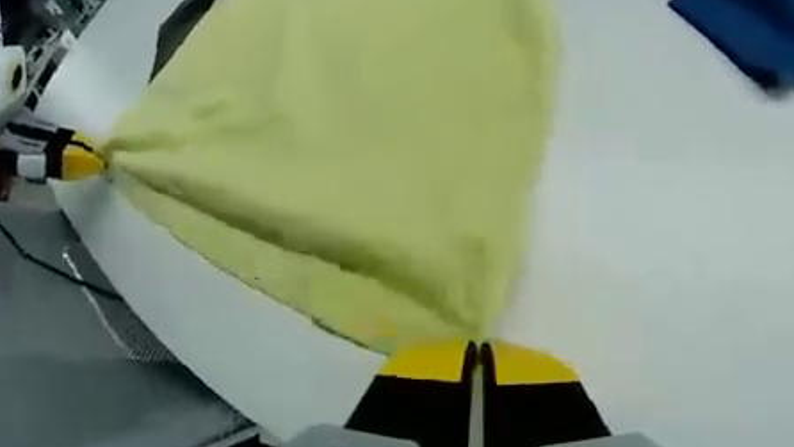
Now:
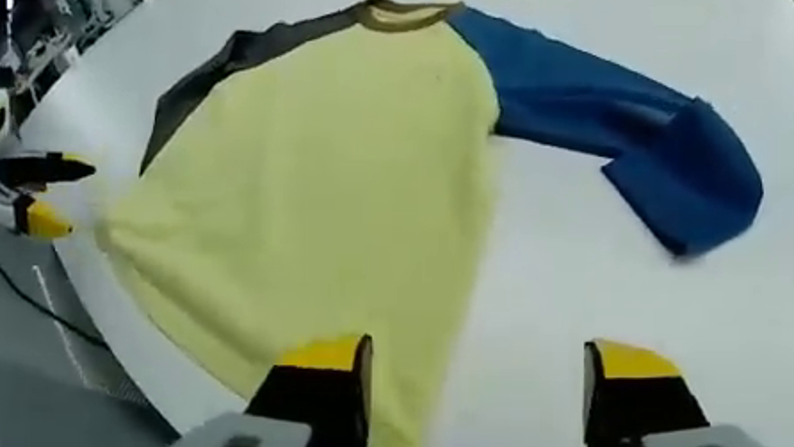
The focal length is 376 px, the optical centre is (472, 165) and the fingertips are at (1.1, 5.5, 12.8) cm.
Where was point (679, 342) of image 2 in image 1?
[789, 173]
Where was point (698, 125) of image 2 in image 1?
out of view
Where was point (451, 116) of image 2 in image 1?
out of view
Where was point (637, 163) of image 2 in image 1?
out of view
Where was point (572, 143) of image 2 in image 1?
out of view
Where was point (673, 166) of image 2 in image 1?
[742, 1]
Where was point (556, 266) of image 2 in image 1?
[641, 97]
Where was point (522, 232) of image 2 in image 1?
[595, 65]
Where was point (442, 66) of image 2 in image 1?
out of view
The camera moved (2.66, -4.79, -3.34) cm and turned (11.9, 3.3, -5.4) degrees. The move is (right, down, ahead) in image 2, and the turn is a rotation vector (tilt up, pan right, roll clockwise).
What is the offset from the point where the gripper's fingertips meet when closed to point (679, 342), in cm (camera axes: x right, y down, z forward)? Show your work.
Same point in image 1: (789, 173)
Lens distortion: too large to triangulate
Depth ≈ 16.3 cm
Right of the camera ≈ 11.1 cm
Down from the camera ≈ 9.5 cm
From the fingertips = (right, down, depth) - fingertips = (11.1, 9.5, 16.3) - (1.1, 5.5, 12.8) = (10.0, 4.0, 3.5) cm
Between the fingers? no
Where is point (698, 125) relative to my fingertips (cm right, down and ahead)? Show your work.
Same point in image 1: out of view, so can't triangulate
Depth ≈ 22.6 cm
Right of the camera ≈ 15.7 cm
Down from the camera ≈ -2.8 cm
From the fingertips = (right, down, depth) - fingertips = (15.7, -2.8, 22.6) - (1.1, 5.5, 12.8) = (14.6, -8.3, 9.8) cm
Between the fingers? no
